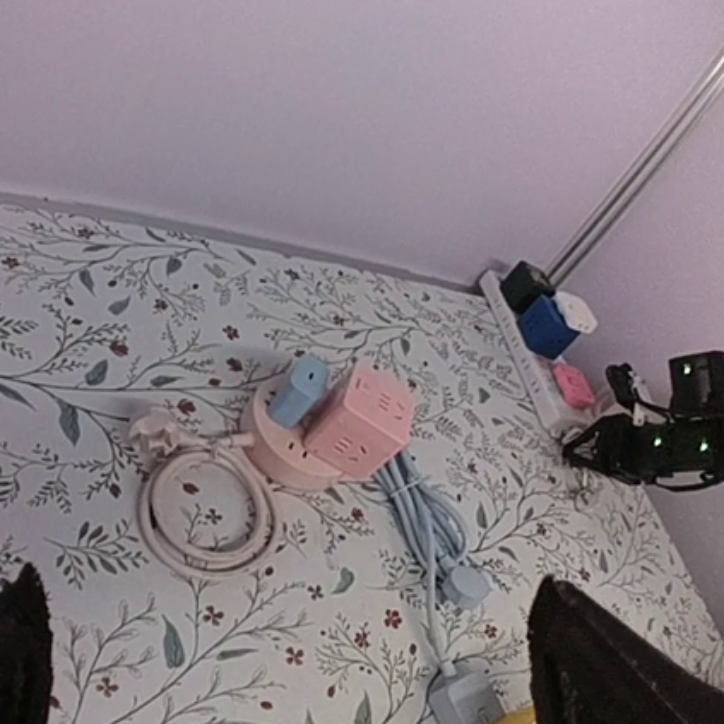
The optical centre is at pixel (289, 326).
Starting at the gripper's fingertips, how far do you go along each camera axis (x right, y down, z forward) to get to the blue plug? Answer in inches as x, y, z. (0.4, -0.3, 13.4)
